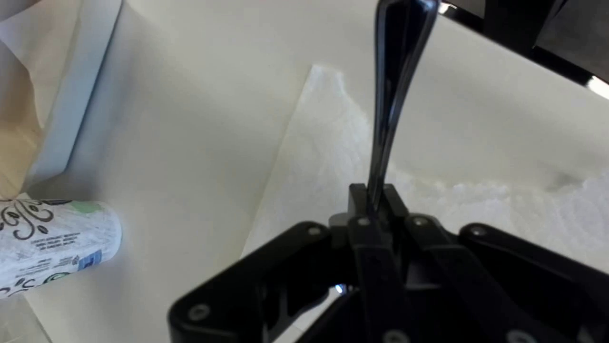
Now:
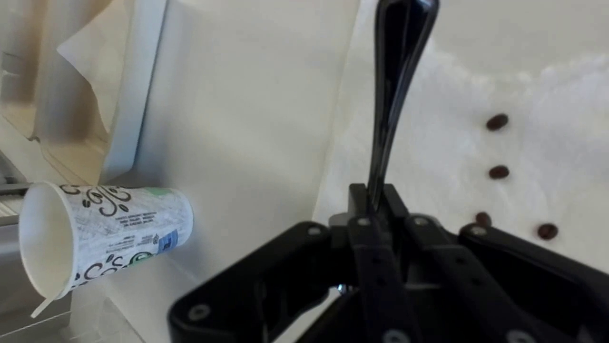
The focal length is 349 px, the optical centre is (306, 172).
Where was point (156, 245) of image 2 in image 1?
[75, 265]
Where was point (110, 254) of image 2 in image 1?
[20, 278]
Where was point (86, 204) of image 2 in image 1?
[0, 226]
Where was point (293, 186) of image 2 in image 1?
[224, 228]
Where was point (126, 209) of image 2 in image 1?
[45, 231]
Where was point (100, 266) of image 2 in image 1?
[7, 289]
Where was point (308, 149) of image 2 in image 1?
[243, 197]
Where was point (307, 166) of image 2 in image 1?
[240, 212]
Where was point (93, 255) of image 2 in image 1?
[0, 280]
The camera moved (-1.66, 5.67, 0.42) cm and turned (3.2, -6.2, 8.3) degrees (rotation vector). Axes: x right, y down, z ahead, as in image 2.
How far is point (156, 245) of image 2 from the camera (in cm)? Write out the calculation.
Match in image 1: (75, 265)
Lens distortion: small
Corrected for the turn = (75, 265) rotated by (-3.2, 6.2, -8.3) degrees = (138, 308)
Disparity in y = 308 - 245 = 63 px
Pixels from centre = 308 - 172 = 136 px
Depth = (focal length * move down - pixels from centre * move ahead) / disparity = (349 * 5.67 - 136 * 0.42) / 63 = (1978.83 - 57.12) / 63 = 1921.71 / 63 = 30.5 cm
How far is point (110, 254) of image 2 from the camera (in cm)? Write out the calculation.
Match in image 1: (20, 278)
Lens distortion: small
Corrected for the turn = (20, 278) rotated by (-3.2, 6.2, -8.3) degrees = (91, 326)
Disparity in y = 326 - 254 = 72 px
Pixels from centre = 326 - 172 = 154 px
Depth = (focal length * move down - pixels from centre * move ahead) / disparity = (349 * 5.67 - 154 * 0.42) / 72 = (1978.83 - 64.68) / 72 = 1914.15 / 72 = 26.6 cm
